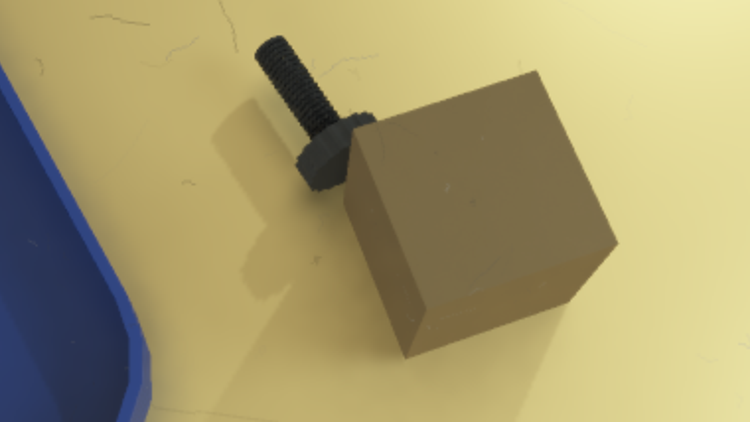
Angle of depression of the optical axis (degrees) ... 68
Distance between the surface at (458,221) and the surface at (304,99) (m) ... 0.06
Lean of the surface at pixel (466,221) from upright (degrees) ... 90
